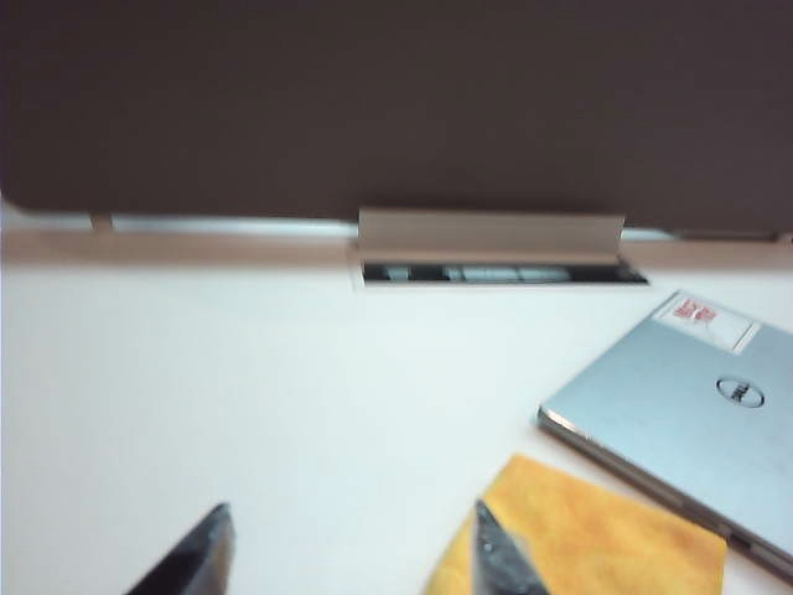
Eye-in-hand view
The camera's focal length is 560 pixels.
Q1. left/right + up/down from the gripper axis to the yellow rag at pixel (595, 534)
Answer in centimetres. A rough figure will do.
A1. Move 13 centimetres right and 23 centimetres down.

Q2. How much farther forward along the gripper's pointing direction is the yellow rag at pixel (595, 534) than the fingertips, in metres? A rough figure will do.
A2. Around 0.18 metres forward.

